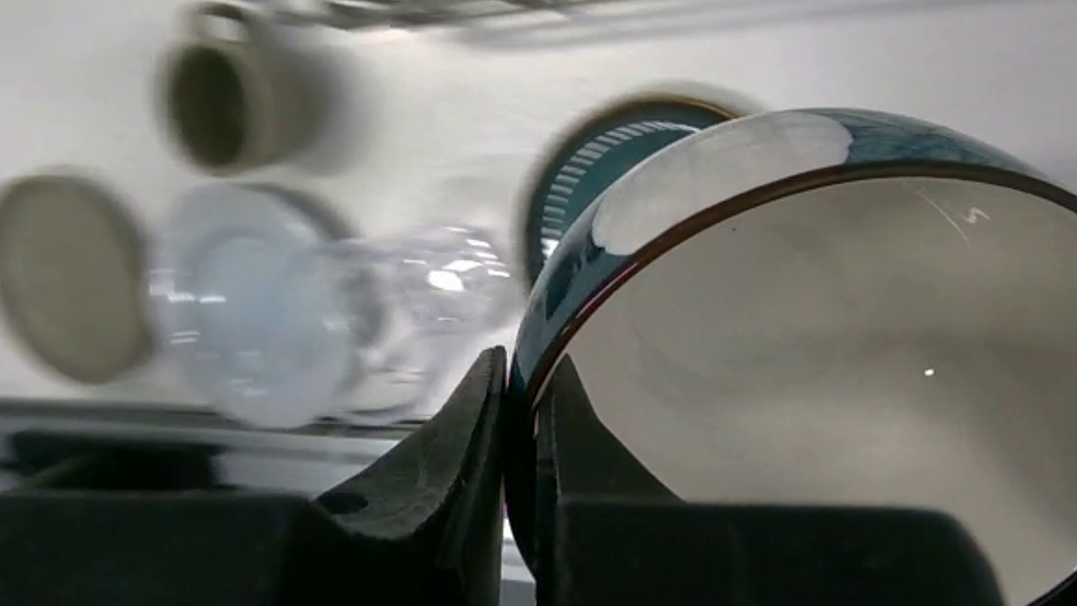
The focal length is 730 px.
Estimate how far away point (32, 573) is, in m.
0.032
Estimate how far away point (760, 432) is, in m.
0.167
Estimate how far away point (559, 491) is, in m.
0.079
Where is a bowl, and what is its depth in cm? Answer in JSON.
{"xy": [817, 305], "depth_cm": 15.3}
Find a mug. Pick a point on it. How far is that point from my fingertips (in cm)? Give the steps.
Where the fingertips would meet: pixel (526, 370), depth ≈ 14.9 cm
Mug: pixel (234, 97), depth ≈ 37.1 cm
Ahead = object depth - fingertip depth = 37.1 - 14.9 = 22.2 cm
Right of the fingertips ≈ -15.7 cm
Down from the fingertips ≈ -11.2 cm
Straight-line distance = √(ahead² + right² + down²) = √(22.2² + (-15.7)² + (-11.2)²) = 29.4 cm
